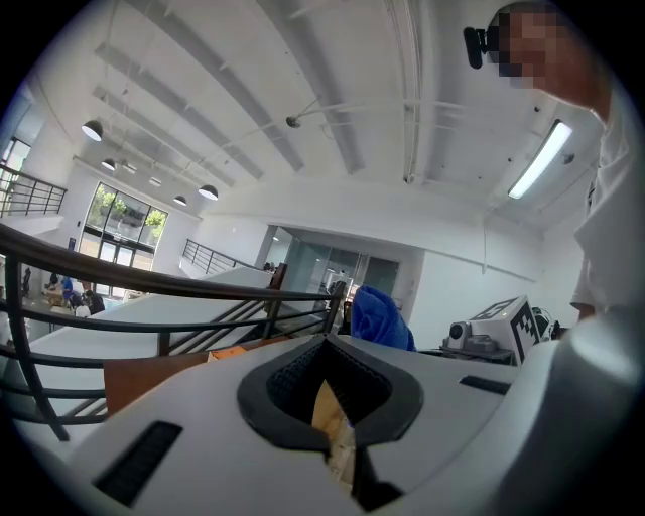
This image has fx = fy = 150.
camera-to-blue cloth at (x=379, y=319) distance (cm) = 13
3D distance between point (x=397, y=251) and the blue cloth at (x=379, y=319) (cm) = 447
point (x=331, y=177) depth (from camera) (cm) = 324
point (x=336, y=306) z distance from camera (cm) = 246
point (x=449, y=247) camera depth (cm) = 205
point (x=277, y=179) camera distance (cm) = 395
d(point (x=331, y=177), point (x=359, y=190)) (cm) = 81
point (x=449, y=247) / point (x=277, y=179) distance (cm) = 437
